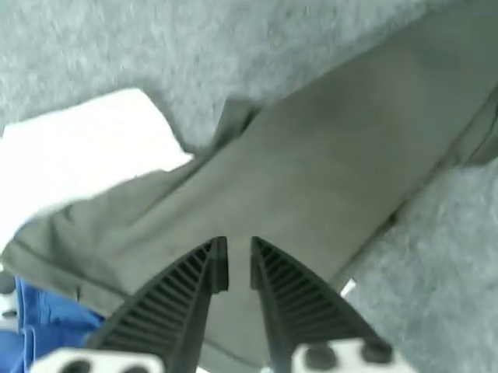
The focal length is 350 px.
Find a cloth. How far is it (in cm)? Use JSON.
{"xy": [319, 170], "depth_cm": 24.4}
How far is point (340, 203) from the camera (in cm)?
24.5
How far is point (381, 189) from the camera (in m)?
0.240
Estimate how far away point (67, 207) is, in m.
0.251
